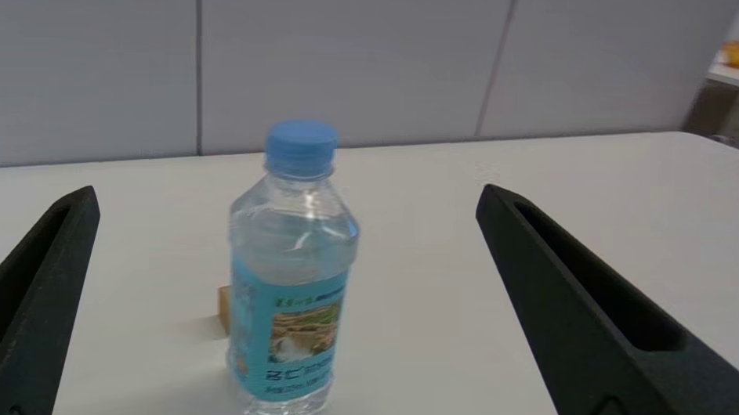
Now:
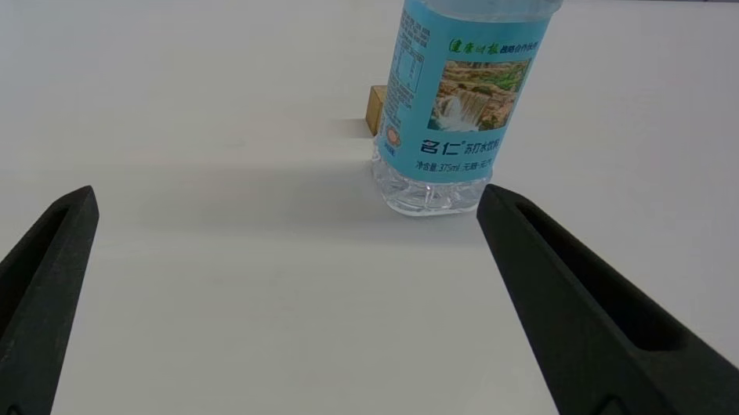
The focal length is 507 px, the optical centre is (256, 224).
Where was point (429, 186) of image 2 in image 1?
[280, 405]
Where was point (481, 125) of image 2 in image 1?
[314, 352]
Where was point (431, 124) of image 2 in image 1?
[271, 359]
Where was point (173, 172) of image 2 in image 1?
out of view
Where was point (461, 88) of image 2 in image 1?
[290, 330]
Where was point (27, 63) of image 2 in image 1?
out of view
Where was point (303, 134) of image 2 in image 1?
[161, 343]
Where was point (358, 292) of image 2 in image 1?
out of view
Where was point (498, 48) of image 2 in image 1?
[314, 299]
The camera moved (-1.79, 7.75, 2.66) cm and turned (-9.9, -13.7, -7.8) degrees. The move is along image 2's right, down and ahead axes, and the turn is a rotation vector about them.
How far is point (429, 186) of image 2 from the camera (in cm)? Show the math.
Match in image 1: (280, 405)
Lens distortion: small
With the camera's turn undone = (280, 405) rotated by (9.9, 13.7, 7.8) degrees = (382, 325)
Shift in y = 325 − 186 = 139 px
Pixels from centre = 325 − 224 = 101 px
Depth = (focal length × move down − pixels from centre × move ahead) / shift = (507 × 7.75 − 101 × 2.66) / 139 = (3929.25 − 268.66) / 139 = 3660.59 / 139 = 26.3 cm
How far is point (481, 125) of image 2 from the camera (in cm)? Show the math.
Match in image 1: (314, 352)
Lens distortion: small
With the camera's turn undone = (314, 352) rotated by (9.9, 13.7, 7.8) degrees = (426, 281)
Shift in y = 281 − 125 = 156 px
Pixels from centre = 281 − 224 = 57 px
Depth = (focal length × move down − pixels from centre × move ahead) / shift = (507 × 7.75 − 57 × 2.66) / 156 = (3929.25 − 151.62) / 156 = 3777.63 / 156 = 24.2 cm
